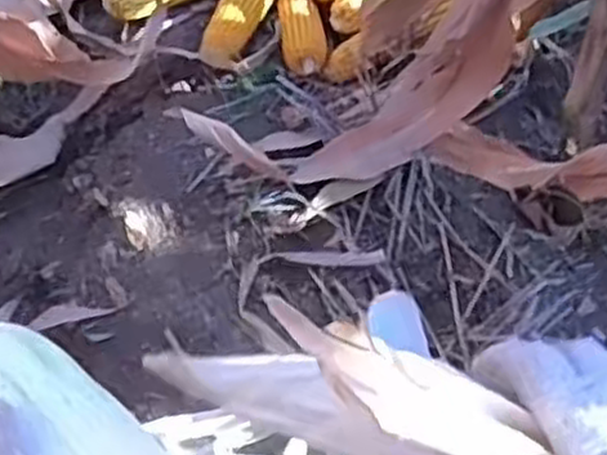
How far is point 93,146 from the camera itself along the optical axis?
1096 millimetres

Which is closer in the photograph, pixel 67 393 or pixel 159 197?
pixel 67 393

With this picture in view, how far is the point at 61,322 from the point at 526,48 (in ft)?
2.136

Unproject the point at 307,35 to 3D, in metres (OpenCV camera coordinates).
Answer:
(0.005, -0.236, 1.120)

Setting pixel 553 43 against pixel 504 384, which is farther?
pixel 553 43

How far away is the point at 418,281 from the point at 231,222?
20.2 centimetres

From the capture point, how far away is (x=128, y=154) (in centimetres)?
103.7

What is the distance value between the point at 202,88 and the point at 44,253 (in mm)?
272

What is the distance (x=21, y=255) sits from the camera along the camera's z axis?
1.029m

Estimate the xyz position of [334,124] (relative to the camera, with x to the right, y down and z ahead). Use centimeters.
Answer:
(3.4, -11.5, 101.5)

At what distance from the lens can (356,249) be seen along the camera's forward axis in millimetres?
954

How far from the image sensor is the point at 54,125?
3.723 feet

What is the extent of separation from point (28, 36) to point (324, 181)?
1.173 feet

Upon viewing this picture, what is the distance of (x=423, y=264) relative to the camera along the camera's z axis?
0.939 meters

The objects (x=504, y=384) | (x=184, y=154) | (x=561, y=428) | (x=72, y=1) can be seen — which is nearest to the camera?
(x=561, y=428)

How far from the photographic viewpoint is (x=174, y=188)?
998 millimetres

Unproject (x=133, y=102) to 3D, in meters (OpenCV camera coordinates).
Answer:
(-0.208, -0.153, 1.107)

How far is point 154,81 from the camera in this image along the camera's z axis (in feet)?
3.608

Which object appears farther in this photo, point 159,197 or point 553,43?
point 553,43

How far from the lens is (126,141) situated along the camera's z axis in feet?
3.457

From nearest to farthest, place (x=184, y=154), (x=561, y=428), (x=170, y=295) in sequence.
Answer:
1. (x=561, y=428)
2. (x=170, y=295)
3. (x=184, y=154)

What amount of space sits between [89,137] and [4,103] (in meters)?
0.163

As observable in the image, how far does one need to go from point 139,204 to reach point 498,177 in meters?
0.372
